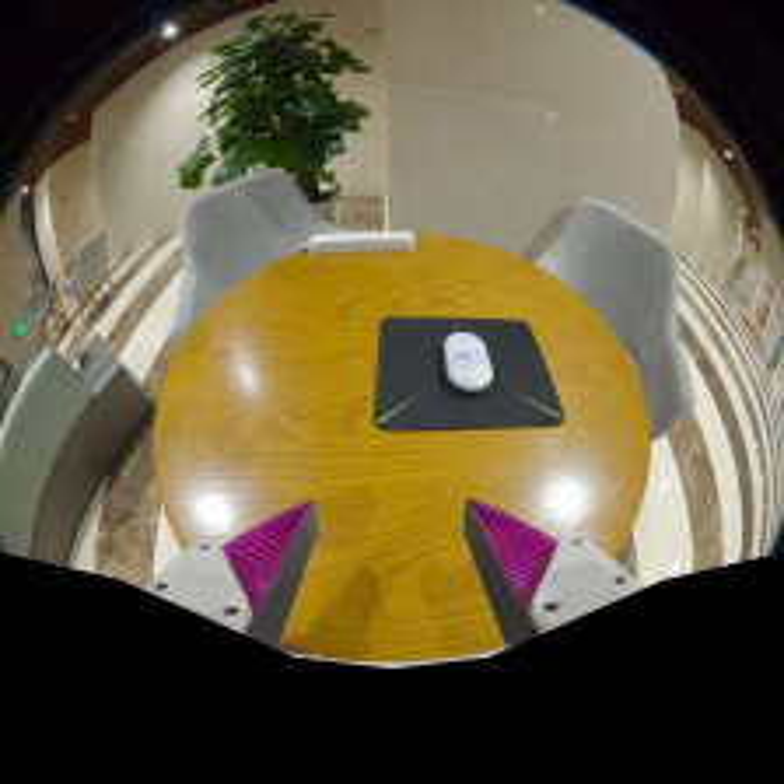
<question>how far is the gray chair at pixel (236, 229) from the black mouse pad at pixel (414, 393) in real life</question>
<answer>About 107.3 centimeters</answer>
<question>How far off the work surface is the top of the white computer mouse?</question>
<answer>About 3.0 centimeters</answer>
